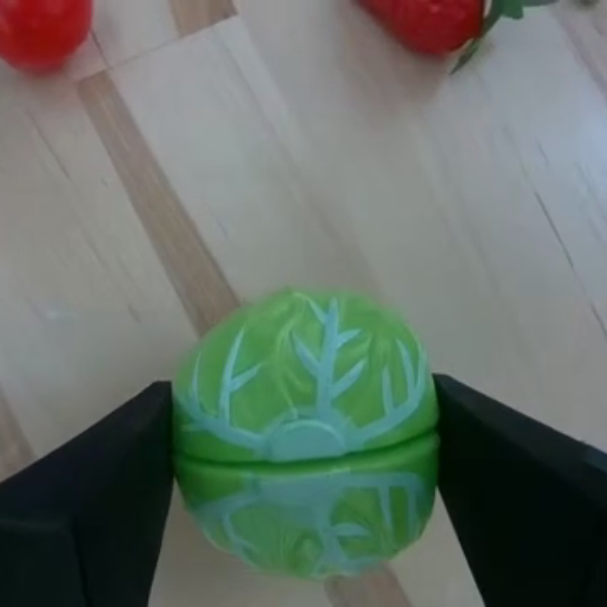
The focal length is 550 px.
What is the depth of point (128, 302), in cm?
12.5
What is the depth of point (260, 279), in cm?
12.9
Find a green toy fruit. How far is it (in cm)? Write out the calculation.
Location: (304, 385)
Edges: (176, 435), (435, 435)
Apparent span = 435 - 176 = 259 px
Actual span: about 4.4 cm
Depth = focal length * actual span / apparent span = 550 * 4.4 / 259 = 9.3 cm
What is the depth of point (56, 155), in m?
0.127
